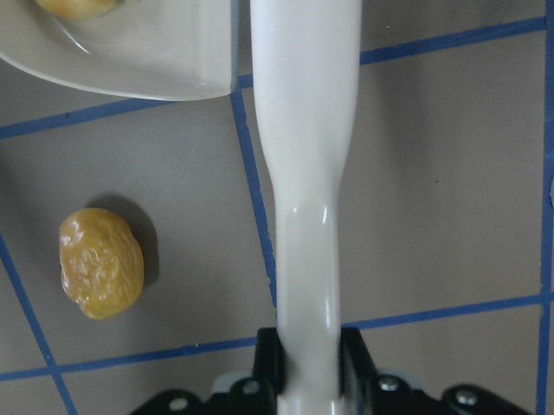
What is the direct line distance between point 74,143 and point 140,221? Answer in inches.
about 3.3 inches
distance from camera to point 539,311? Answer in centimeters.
about 37.4 centimeters
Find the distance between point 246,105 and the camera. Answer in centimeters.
about 32.0 centimeters
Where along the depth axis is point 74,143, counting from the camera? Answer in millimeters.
about 332 millimeters
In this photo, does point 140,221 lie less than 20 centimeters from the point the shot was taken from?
no
